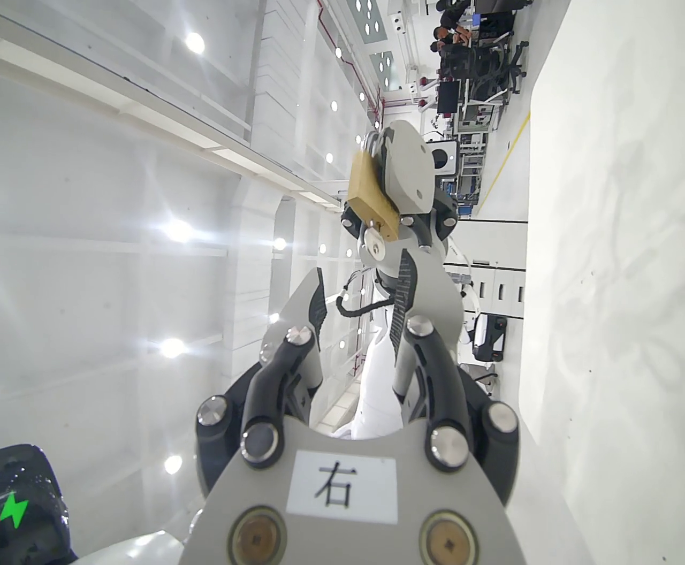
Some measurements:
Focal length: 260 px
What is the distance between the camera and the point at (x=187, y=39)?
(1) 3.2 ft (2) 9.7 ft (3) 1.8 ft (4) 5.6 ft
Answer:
2
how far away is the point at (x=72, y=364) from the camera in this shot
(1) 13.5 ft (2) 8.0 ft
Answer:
2
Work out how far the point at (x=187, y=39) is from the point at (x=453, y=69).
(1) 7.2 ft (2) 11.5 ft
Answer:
2
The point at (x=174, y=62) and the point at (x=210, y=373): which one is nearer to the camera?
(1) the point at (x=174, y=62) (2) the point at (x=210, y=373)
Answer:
1
